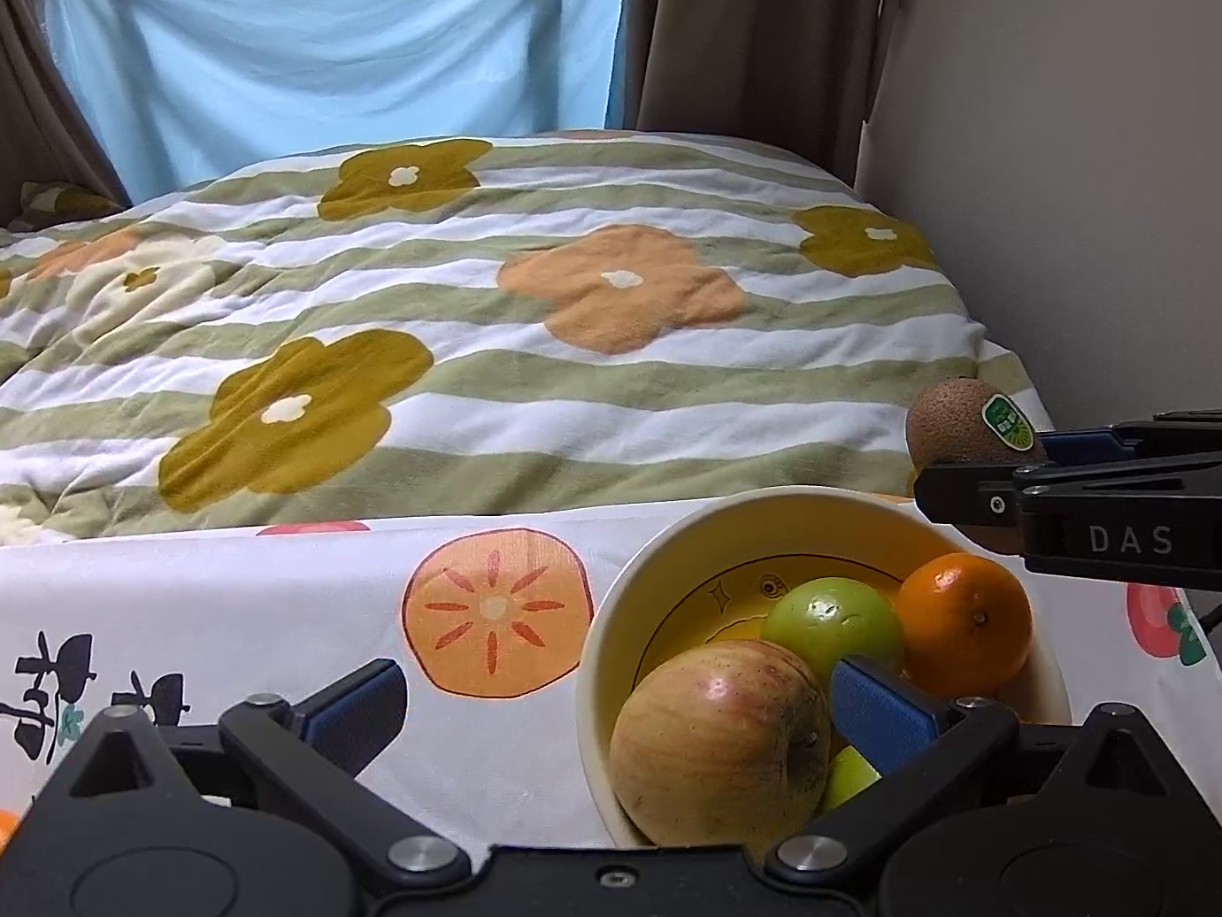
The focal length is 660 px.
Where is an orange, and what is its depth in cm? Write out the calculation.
Position in the image: (498, 609)
Edges: (406, 633), (590, 596)
Apparent size = sqrt((590 - 406)^2 + (633 - 596)^2) = 188 px
Actual size ≈ 8.1 cm
Distance = focal length * actual size / apparent size = 660 * 8.1 / 188 = 28.4 cm
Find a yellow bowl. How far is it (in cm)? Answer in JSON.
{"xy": [710, 577], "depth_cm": 27.9}
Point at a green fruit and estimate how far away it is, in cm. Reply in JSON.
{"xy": [828, 620], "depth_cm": 22.0}
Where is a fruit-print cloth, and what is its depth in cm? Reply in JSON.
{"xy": [174, 625], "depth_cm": 25.6}
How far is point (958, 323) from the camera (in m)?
0.703
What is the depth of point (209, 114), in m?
1.051
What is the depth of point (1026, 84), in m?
0.699
